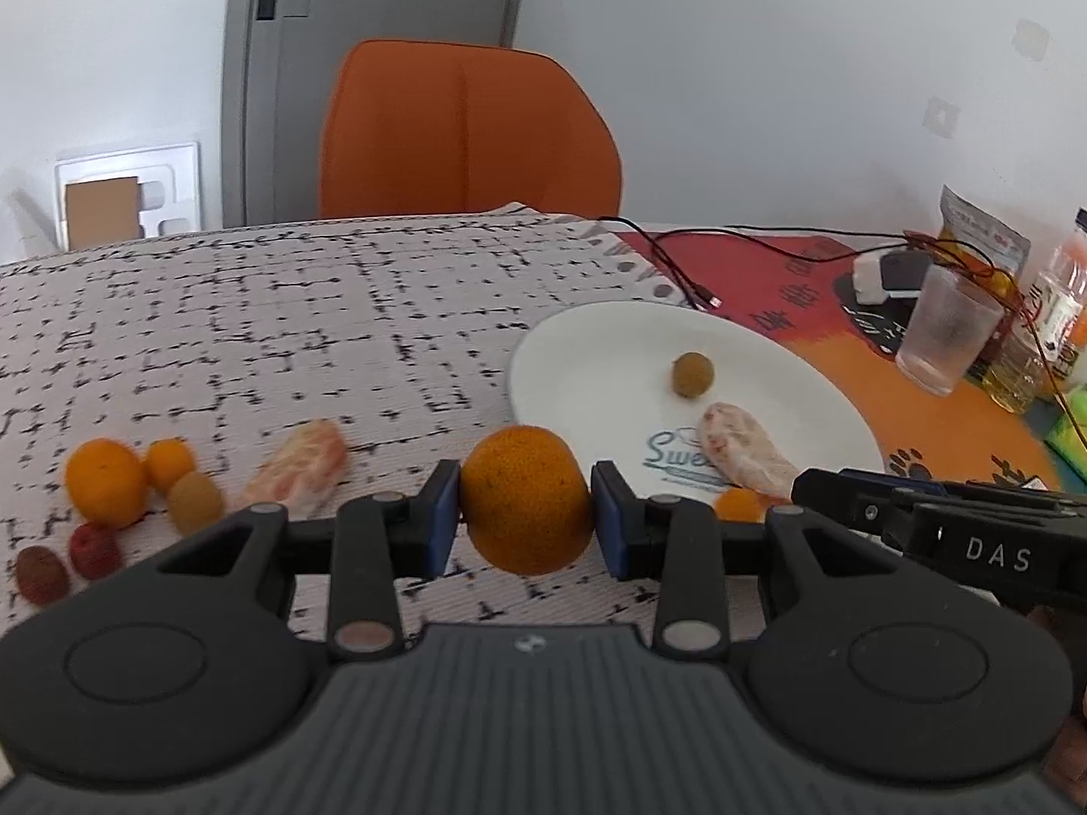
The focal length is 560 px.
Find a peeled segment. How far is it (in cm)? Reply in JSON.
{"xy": [741, 446], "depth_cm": 26.3}
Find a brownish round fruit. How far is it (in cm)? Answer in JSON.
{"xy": [693, 375], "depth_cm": 31.8}
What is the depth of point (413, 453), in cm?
25.8
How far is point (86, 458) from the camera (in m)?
0.167
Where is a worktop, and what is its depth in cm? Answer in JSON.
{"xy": [235, 321], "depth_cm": 31.5}
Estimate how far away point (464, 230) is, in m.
0.497
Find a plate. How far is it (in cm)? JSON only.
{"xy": [595, 366], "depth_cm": 31.7}
